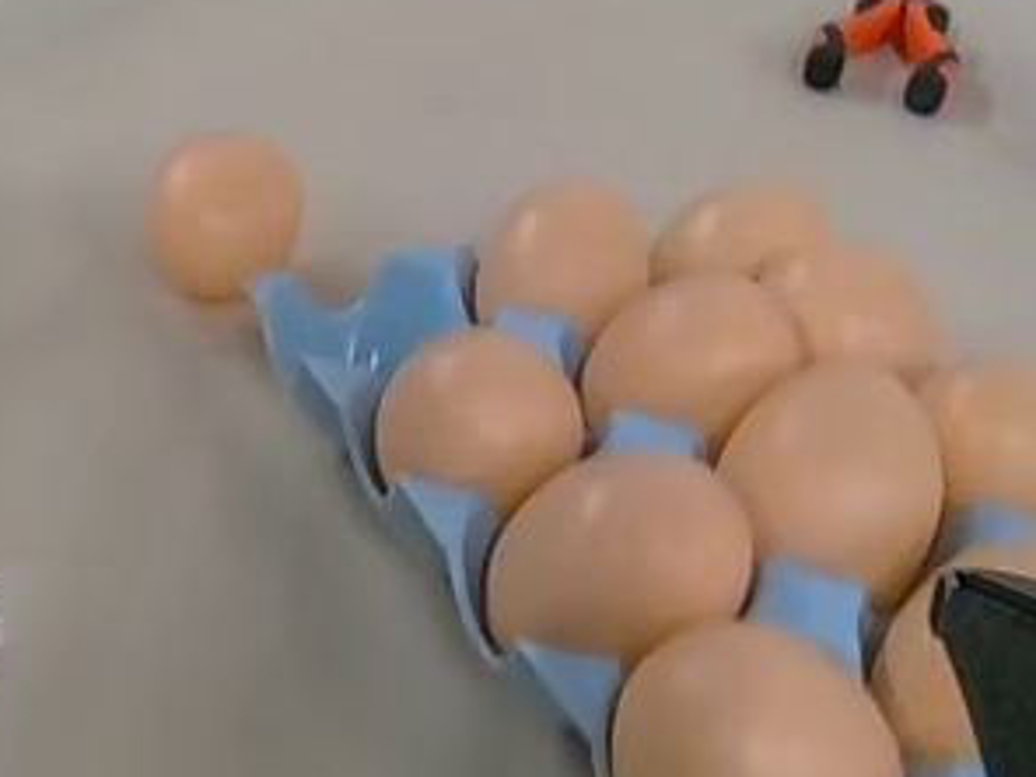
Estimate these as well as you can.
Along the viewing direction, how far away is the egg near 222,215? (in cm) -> approx. 34.1 cm
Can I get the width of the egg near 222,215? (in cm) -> approx. 4.1 cm
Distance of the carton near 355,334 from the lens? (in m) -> approx. 0.318 m
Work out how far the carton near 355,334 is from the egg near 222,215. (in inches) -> approx. 2.0 in
